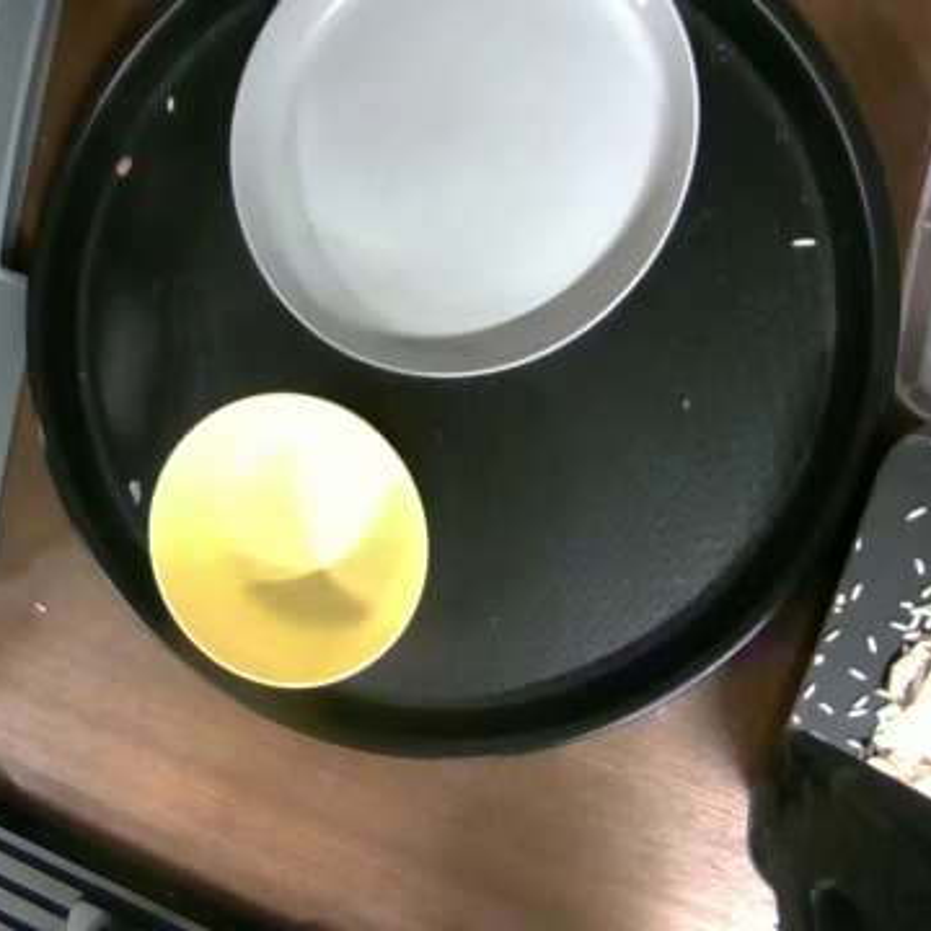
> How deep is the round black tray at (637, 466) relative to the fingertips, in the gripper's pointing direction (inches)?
9.6 inches
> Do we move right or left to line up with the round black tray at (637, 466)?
right
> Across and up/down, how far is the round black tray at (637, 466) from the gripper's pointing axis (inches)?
right: 4.6 inches, down: 2.9 inches
